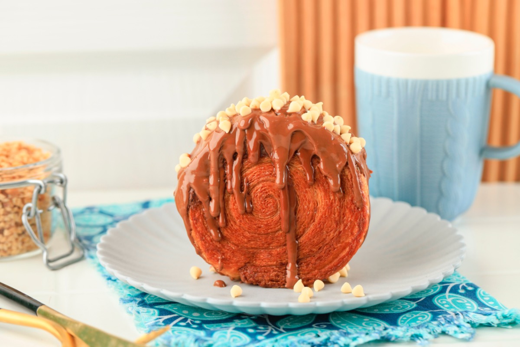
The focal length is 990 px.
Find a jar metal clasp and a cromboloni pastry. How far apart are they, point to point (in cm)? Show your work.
Jar metal clasp: at (65, 216), depth: about 58.9 cm
Cromboloni pastry: at (274, 192), depth: about 50.2 cm
Difference across the image: about 12.5 cm
Depth difference = 58.9 - 50.2 = 8.7 cm
Distance = sqrt(difference across the image^2 + depth difference^2) = sqrt(12.5^2 + 8.7^2) = 15.2 cm
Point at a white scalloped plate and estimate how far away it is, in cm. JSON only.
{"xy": [375, 265], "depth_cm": 53.4}
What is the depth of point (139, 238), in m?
0.565
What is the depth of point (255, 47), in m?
0.697
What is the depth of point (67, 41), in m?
0.692
